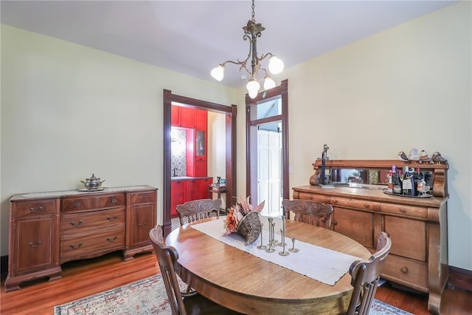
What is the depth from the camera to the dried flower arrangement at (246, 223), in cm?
153.0
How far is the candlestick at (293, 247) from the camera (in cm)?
134.4
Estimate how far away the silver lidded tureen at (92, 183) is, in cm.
292.8
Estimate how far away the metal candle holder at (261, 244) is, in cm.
140.0
